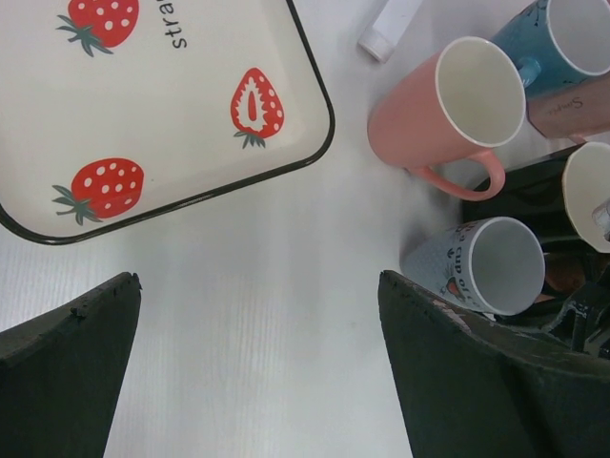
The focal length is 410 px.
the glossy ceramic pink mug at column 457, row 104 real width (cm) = 9.1
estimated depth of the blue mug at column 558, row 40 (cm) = 34.6
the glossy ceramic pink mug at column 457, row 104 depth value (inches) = 13.3
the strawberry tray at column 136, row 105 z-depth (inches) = 12.2
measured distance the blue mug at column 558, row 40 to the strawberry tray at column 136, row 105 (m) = 0.354
